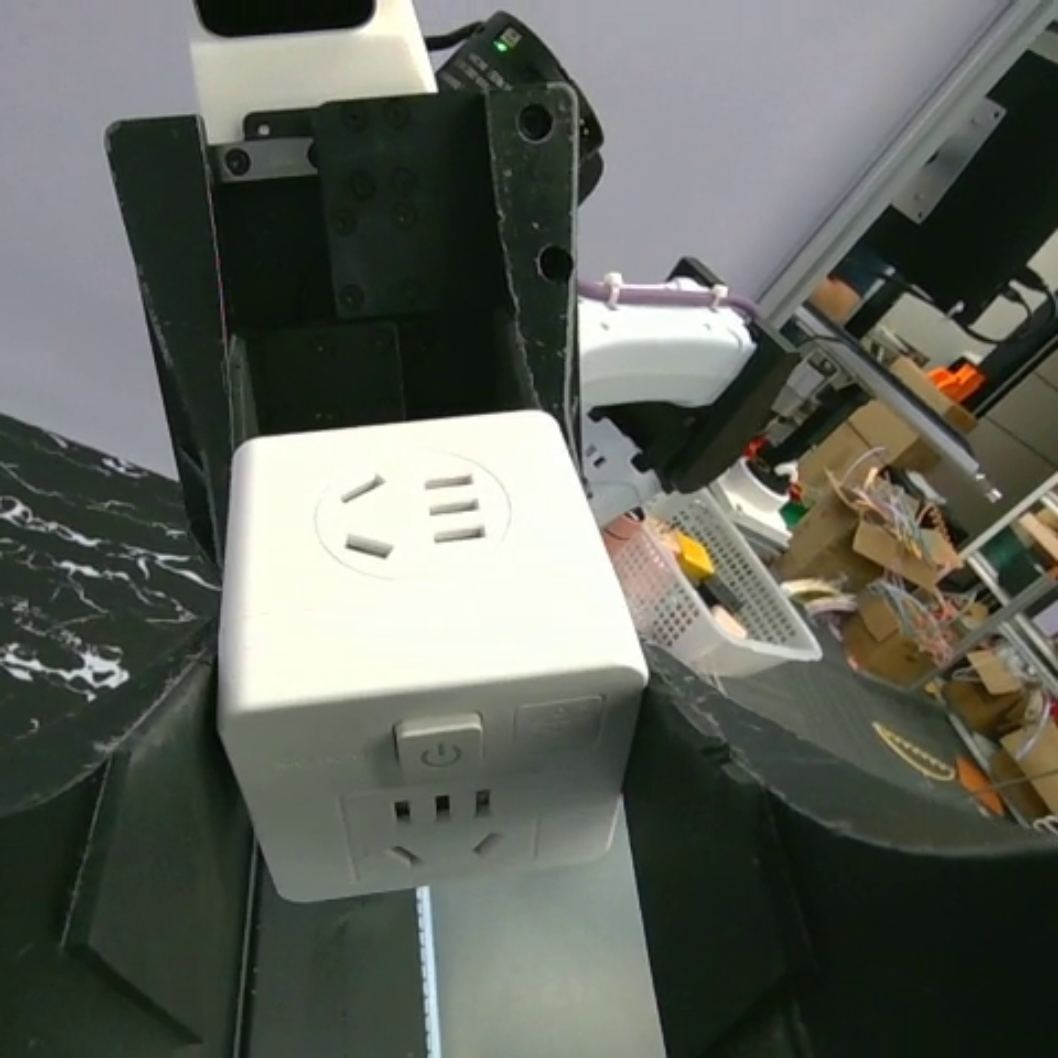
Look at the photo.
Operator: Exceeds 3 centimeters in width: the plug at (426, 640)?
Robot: yes
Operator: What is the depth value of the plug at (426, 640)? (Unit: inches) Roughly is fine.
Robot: 5
